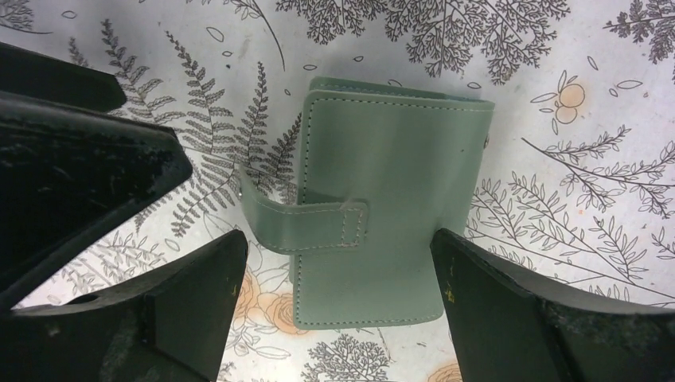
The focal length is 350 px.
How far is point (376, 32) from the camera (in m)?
0.143
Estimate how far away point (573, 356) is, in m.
0.060
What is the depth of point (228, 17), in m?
0.146
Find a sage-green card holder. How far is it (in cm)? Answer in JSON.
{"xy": [392, 141], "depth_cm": 13.1}
